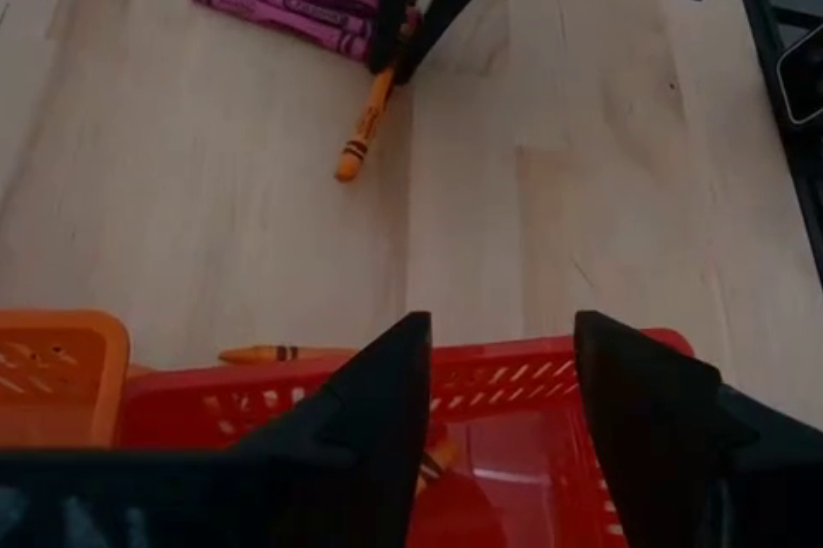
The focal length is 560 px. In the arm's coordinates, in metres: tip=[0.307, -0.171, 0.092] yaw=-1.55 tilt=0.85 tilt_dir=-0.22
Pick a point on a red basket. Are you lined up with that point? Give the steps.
Red basket: pixel (493, 444)
Going straight down, the gripper lands at: (419, 421)
Error right in the picture: about 0.026 m
Error up in the picture: about -0.007 m
Picture right, in the arm's axes = (cos(yaw), sin(yaw)) = (cos(-1.55), sin(-1.55)) = (0.021, -1.000)
Picture up, in the arm's axes = (-sin(yaw), cos(yaw)) = (1.000, 0.021)
Move = error right * picture right + error up * picture up = 0.026 * (0.021, -1.000) + (-0.007) * (1.000, 0.021) = (-0.006, -0.026) m
Target = tip + move = (0.307, -0.171) + (-0.006, -0.026) = (0.301, -0.197) m
Length of the move = sqrt((-0.006)^2 + (-0.026)^2) = 0.027 m
Lined up (within 0.02 m)? 0.027 >= 0.02, so no
